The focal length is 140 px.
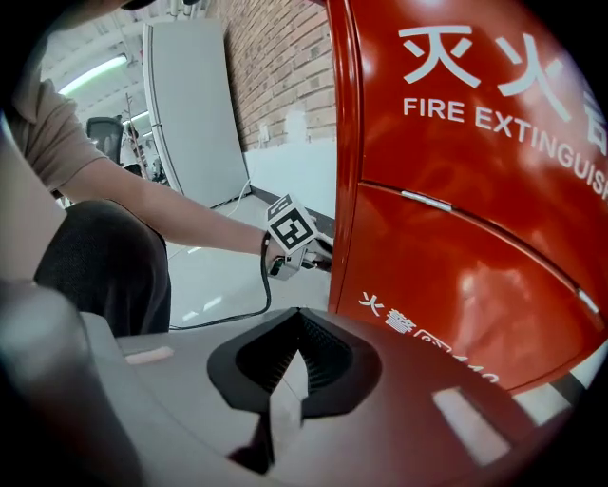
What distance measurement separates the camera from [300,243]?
0.230m

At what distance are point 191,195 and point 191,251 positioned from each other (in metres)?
0.493

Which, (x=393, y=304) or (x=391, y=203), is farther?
(x=393, y=304)

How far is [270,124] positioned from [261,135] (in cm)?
13.4

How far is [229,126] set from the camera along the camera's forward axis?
0.806 m

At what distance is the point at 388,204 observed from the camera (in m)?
0.107

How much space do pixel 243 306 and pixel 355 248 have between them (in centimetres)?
35.4

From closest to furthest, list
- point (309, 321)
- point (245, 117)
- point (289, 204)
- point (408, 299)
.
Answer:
point (309, 321), point (408, 299), point (289, 204), point (245, 117)

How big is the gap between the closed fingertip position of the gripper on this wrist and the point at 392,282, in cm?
10.8

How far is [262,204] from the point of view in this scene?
931 millimetres

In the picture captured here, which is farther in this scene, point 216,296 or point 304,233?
point 216,296

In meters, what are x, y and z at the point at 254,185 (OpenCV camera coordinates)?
(-0.369, -0.412, 1.059)

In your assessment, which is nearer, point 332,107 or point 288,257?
point 288,257

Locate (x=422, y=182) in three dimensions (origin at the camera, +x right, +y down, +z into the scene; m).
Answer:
(0.083, -0.039, 0.078)

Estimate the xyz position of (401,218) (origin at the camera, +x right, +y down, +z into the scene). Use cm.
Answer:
(8.2, -1.7, 10.3)

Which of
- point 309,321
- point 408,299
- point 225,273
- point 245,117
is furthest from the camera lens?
point 245,117

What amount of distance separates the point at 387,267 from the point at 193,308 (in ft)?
1.710

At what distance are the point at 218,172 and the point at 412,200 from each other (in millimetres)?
1151

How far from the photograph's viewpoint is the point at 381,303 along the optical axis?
0.158m

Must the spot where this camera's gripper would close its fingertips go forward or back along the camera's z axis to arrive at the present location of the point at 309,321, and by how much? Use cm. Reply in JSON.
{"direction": "back", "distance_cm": 1.9}

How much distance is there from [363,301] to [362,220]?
0.121 meters

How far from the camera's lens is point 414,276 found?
0.111 meters

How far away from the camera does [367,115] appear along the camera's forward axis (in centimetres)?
8.4

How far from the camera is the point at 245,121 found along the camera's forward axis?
809 mm

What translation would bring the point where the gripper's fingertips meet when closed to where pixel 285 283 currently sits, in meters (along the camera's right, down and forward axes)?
(-0.040, 0.081, 0.306)

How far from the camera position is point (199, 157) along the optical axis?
30.29 inches

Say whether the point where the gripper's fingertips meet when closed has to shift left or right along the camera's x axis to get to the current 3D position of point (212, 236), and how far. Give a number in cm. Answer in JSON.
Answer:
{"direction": "left", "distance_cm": 14.2}
